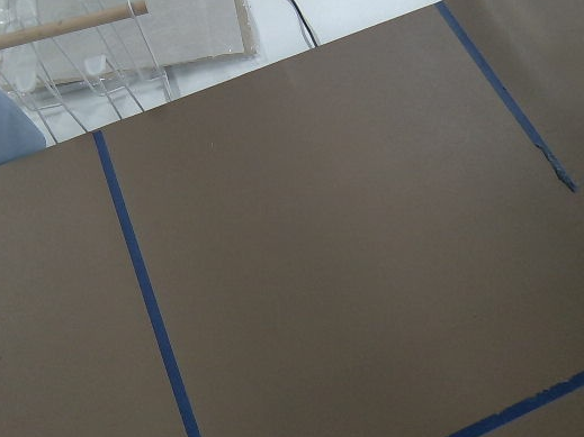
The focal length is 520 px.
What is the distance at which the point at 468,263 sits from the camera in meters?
0.480

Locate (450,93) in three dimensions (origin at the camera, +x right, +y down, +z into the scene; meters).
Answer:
(0.165, -0.130, 0.547)

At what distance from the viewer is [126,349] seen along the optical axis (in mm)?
459

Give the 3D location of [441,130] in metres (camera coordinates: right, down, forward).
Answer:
(0.151, -0.089, 0.531)

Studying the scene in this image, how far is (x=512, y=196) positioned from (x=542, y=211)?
0.100ft

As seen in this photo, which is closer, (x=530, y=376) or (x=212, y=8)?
(x=530, y=376)

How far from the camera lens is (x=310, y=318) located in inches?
18.31

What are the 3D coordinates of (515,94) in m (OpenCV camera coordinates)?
(0.231, -0.128, 0.544)

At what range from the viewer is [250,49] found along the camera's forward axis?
2.273 feet

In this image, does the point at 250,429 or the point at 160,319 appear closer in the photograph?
the point at 250,429

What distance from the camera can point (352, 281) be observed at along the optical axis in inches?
18.76

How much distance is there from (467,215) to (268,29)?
0.388 meters

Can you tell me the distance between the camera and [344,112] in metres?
0.541

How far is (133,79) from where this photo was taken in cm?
65.8

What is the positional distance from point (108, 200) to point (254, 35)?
1.088 ft

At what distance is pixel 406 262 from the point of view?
48.2cm

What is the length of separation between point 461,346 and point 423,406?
0.199 feet

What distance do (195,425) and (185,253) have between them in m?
0.151

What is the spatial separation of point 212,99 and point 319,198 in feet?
0.524

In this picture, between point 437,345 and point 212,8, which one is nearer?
point 437,345

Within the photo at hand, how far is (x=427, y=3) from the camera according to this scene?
0.721m

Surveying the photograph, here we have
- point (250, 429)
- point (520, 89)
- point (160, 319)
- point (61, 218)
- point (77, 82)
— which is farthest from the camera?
point (77, 82)

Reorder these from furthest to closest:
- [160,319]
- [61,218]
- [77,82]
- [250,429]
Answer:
1. [77,82]
2. [61,218]
3. [160,319]
4. [250,429]
